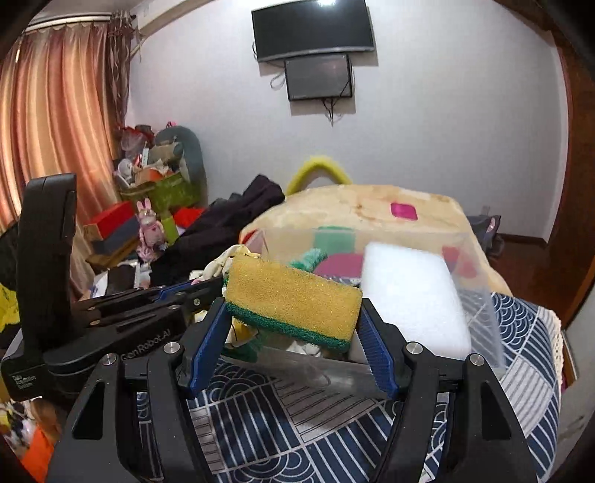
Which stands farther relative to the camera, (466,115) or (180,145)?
(180,145)

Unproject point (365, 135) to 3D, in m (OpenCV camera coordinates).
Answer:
(0.468, -0.704, 1.272)

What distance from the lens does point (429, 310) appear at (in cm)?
14.2

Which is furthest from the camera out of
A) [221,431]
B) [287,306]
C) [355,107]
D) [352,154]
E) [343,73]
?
[352,154]

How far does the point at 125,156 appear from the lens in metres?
1.485

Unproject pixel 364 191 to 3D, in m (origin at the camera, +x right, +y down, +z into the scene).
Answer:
(0.261, -0.199, 0.769)

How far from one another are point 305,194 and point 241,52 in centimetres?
124.7

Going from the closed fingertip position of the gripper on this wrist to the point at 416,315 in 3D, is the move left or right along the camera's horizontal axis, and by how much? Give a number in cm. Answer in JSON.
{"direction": "right", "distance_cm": 8.6}

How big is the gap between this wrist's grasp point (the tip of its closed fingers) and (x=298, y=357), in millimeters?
39

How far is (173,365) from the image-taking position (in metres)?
0.064

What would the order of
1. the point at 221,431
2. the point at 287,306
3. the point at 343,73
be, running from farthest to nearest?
the point at 343,73, the point at 221,431, the point at 287,306

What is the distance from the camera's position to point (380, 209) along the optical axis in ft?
2.192

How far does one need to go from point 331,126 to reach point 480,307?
1404 mm

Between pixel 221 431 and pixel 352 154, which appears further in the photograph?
pixel 352 154

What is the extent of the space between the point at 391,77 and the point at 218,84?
116.9 centimetres

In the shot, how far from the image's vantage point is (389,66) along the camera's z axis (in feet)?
3.189

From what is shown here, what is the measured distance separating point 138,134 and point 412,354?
83.30 inches

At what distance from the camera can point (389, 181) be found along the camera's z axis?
54.78 inches

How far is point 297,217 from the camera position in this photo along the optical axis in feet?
2.001

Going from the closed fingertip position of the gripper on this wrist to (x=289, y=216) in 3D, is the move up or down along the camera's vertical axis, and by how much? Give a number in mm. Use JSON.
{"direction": "up", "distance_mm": 122}

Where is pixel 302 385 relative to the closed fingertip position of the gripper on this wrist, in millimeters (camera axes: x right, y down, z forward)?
(9, 90, 56)

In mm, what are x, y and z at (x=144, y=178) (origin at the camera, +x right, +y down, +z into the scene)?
(-1006, -468, 1291)

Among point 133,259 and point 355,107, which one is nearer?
point 133,259

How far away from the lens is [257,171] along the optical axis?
1.600m

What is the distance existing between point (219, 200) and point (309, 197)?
1.775ft

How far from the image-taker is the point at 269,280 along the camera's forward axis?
109 millimetres

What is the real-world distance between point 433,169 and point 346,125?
0.649 meters
